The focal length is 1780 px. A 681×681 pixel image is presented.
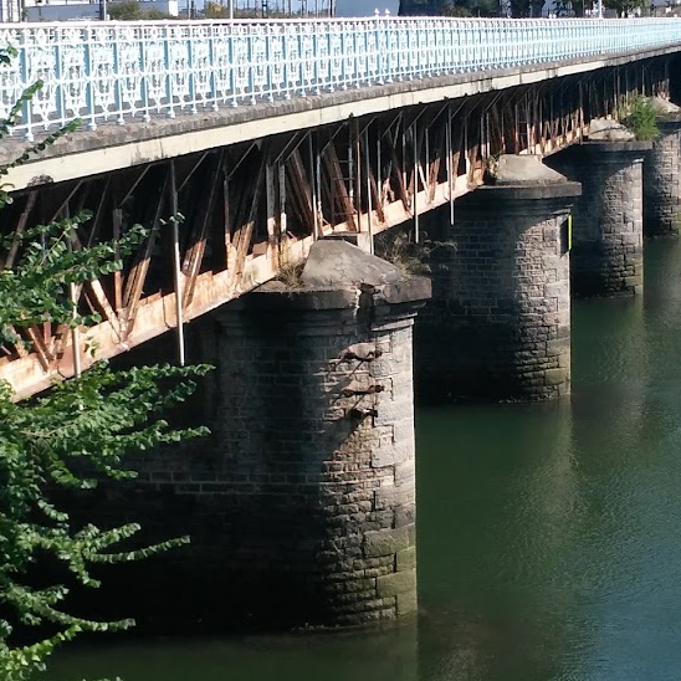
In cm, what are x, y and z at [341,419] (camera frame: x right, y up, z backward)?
(1, -72, -1625)

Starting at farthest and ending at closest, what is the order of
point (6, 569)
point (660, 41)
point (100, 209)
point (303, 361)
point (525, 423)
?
point (660, 41) > point (525, 423) > point (303, 361) > point (100, 209) > point (6, 569)

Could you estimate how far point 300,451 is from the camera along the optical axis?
16233 mm

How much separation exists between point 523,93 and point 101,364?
20.8 metres

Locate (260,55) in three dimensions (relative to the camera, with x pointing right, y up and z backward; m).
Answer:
(-0.71, 2.53, -15.71)

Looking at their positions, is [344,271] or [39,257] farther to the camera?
[344,271]

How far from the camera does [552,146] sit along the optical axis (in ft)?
107

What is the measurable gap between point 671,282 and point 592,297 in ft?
9.18

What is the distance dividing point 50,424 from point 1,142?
267cm

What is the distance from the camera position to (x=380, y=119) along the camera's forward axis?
20340 mm

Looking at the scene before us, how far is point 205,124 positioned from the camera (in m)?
13.7

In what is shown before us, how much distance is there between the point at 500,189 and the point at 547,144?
648cm

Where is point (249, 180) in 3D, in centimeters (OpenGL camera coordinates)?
(-84, 147, -1634)

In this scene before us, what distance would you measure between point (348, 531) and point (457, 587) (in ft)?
6.60

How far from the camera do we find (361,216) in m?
19.5

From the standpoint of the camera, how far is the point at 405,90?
773 inches

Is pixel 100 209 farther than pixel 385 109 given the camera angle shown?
No

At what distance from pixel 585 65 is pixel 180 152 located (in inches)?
805

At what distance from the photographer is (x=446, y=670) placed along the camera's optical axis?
621 inches

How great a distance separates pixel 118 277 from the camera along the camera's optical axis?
13581mm

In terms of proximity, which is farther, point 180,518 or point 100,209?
point 180,518

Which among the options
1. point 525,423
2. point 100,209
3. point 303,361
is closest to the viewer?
point 100,209

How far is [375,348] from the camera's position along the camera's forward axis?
16475 millimetres
